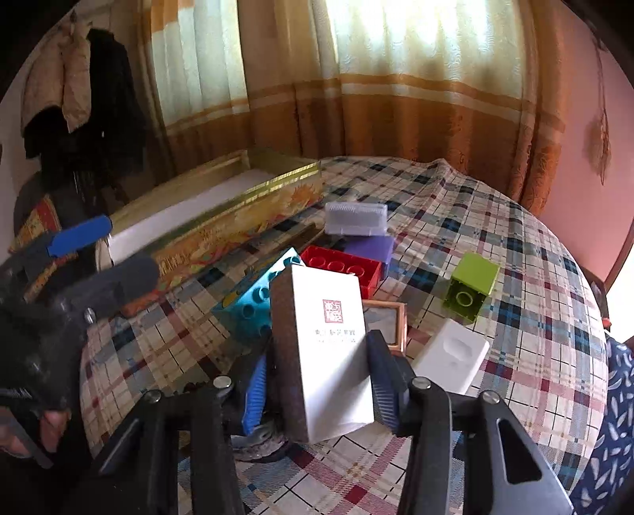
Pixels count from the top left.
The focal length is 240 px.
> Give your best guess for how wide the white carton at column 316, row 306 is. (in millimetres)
40 millimetres
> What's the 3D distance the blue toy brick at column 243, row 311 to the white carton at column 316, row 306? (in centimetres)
5.4 centimetres
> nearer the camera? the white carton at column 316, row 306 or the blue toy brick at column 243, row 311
the white carton
